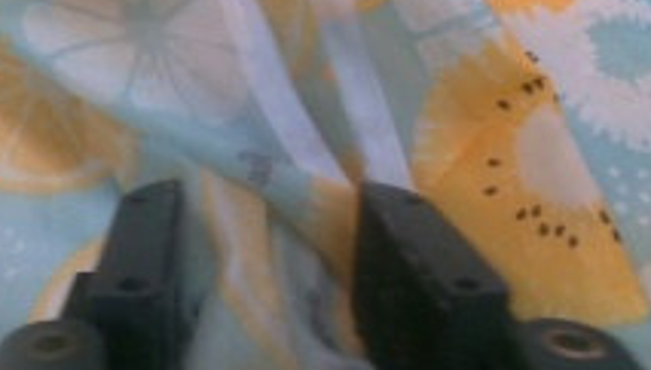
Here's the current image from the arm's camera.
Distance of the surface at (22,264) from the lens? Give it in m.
0.10

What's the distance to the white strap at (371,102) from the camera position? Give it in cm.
12

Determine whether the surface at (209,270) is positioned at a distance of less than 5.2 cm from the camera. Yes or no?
No

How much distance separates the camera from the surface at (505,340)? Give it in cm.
8

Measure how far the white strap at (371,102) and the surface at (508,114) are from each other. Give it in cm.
2

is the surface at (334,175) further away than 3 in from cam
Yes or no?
Yes

